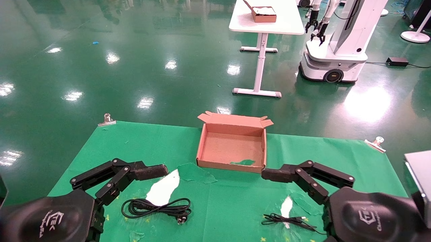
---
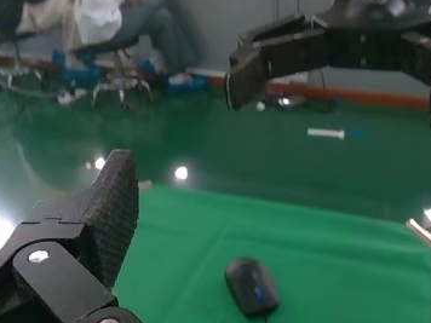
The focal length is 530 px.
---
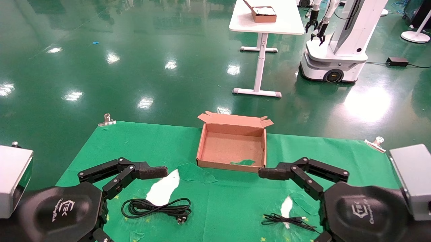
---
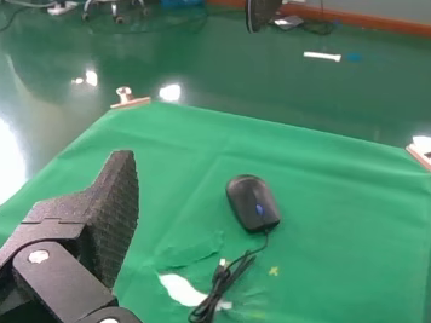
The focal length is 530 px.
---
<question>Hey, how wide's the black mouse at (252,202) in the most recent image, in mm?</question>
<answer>60 mm.</answer>
